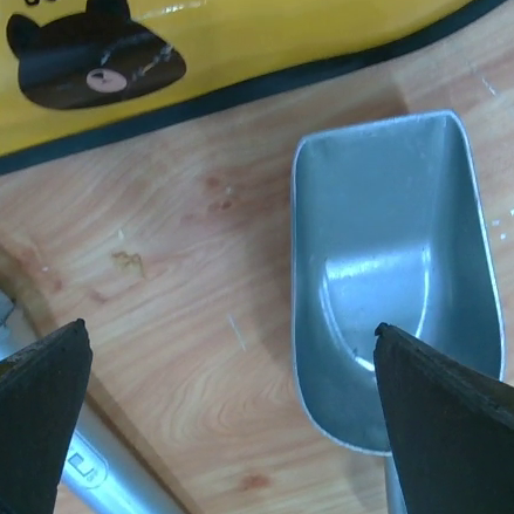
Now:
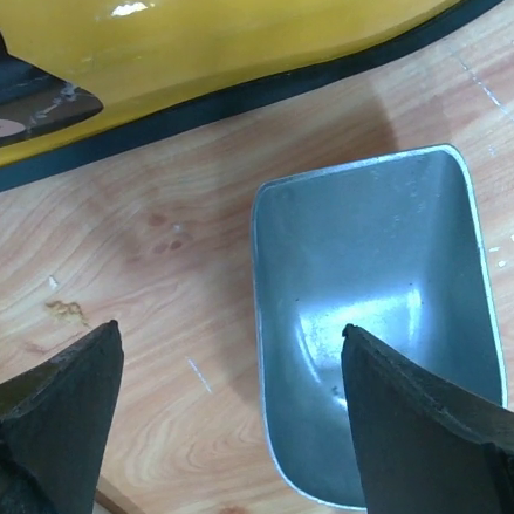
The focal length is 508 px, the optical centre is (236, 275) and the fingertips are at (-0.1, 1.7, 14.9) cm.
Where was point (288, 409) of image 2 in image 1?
[316, 367]
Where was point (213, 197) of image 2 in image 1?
[260, 164]
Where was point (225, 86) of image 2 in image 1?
[277, 67]
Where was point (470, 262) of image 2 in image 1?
[470, 221]
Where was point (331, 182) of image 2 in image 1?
[358, 138]
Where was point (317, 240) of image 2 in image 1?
[345, 197]
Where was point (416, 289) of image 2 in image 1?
[427, 253]
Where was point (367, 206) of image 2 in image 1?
[385, 165]
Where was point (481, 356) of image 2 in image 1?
[486, 326]
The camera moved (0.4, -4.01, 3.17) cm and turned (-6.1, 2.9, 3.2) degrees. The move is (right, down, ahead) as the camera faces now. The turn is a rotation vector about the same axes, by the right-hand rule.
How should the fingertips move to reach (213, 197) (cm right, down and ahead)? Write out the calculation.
In image 1: (260, 164)
Lens distortion: small
Corrected for the turn = (260, 164) rotated by (6.1, -2.9, -3.2) degrees = (227, 105)
Parallax in y = 105 − 197 = -92 px
Pixels from centre = 105 − 275 = -170 px
Depth = (focal length × move down − pixels from centre × move ahead) ÷ parallax = (508 × (-4.01) − (-170) × 3.17) ÷ (-92) = (-2037.08 − (-538.9)) ÷ (-92) = -1498.18 ÷ (-92) = 16.3 cm
Right of the camera = (x − centre x) × depth ÷ focal length = (213 − 236) × 16.3 ÷ 508 = -0.7 cm
Down from the camera = (y − centre y) × depth ÷ focal length = (197 − 275) × 16.3 ÷ 508 = -2.5 cm
Offset = (right, down, depth) − fingertips = (-0.7, -2.5, 16.3) − (-0.1, 1.7, 14.9) = (-0.6, -4.2, 1.4) cm
Between the fingers? no
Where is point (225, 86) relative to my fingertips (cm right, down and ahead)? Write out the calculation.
In image 1: (277, 67)
Lens distortion: small
Corrected for the turn = (277, 67) rotated by (6.1, -2.9, -3.2) degrees = (239, 0)
Parallax in y = 0 − 86 = -86 px
Pixels from centre = 0 − 275 = -275 px
Depth = (focal length × move down − pixels from centre × move ahead) ÷ parallax = (508 × (-4.01) − (-275) × 3.17) ÷ (-86) = (-2037.08 − (-871.75)) ÷ (-86) = -1165.33 ÷ (-86) = 13.6 cm
Right of the camera = (x − centre x) × depth ÷ focal length = (225 − 236) × 13.6 ÷ 508 = -0.3 cm
Down from the camera = (y − centre y) × depth ÷ focal length = (86 − 275) × 13.6 ÷ 508 = -5.1 cm
Offset = (right, down, depth) − fingertips = (-0.3, -5.1, 13.6) − (-0.1, 1.7, 14.9) = (-0.2, -6.8, -1.3) cm
Between the fingers? no
